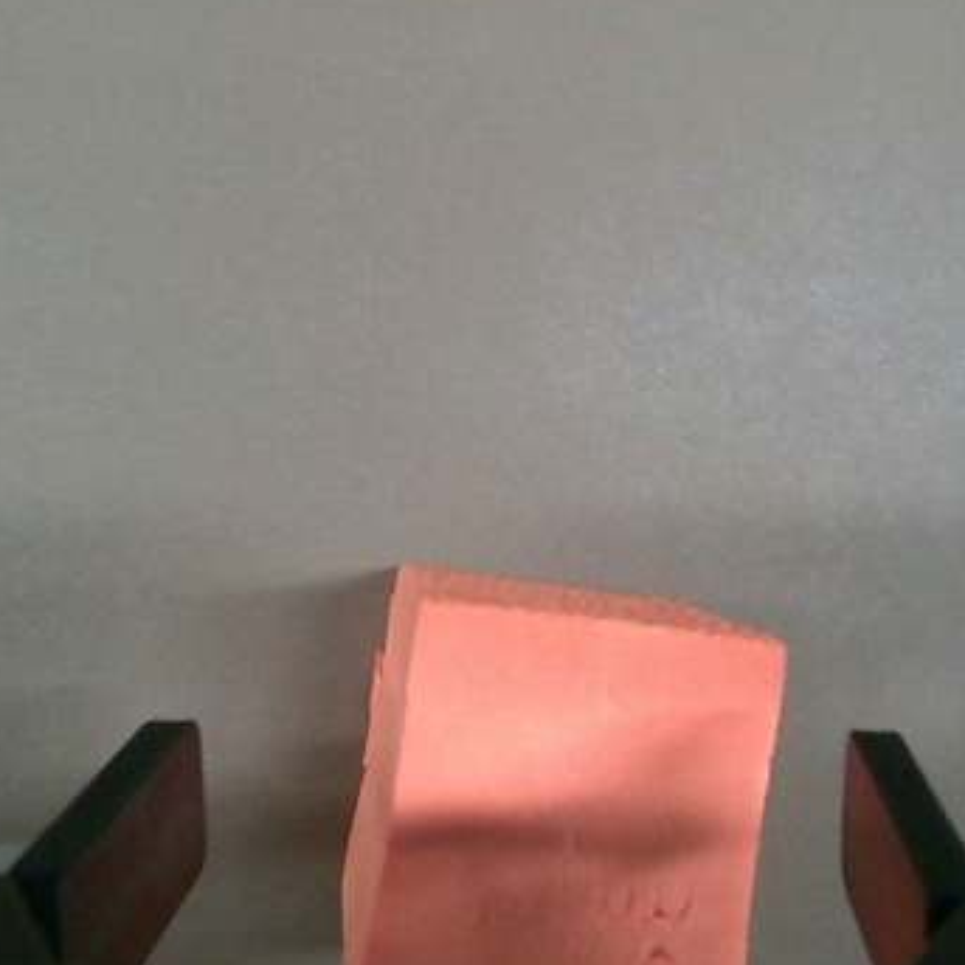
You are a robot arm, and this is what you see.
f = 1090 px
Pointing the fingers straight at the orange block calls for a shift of 0.7 cm right and 0.9 cm up.
